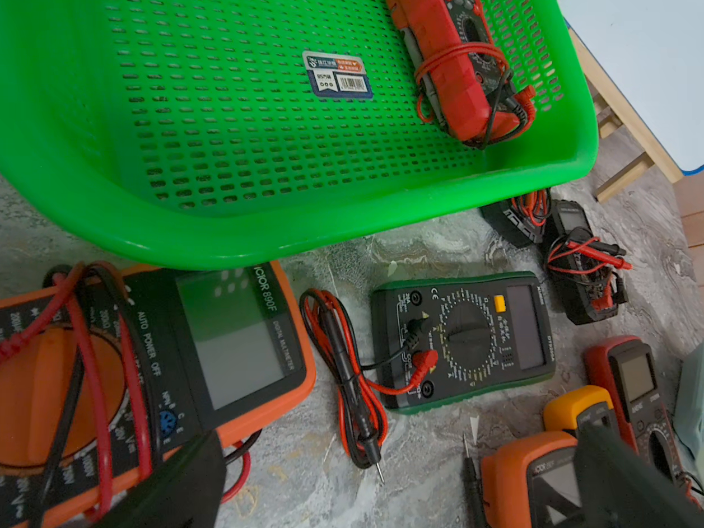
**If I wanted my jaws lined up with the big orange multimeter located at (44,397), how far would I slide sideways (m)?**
0.118 m to the left

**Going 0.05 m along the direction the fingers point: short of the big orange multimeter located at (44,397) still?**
no

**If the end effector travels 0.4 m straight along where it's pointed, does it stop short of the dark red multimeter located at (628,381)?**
no

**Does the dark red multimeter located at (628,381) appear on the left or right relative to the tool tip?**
right

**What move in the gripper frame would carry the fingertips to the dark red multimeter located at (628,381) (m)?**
0.216 m to the right; 0.192 m down; 0.195 m forward

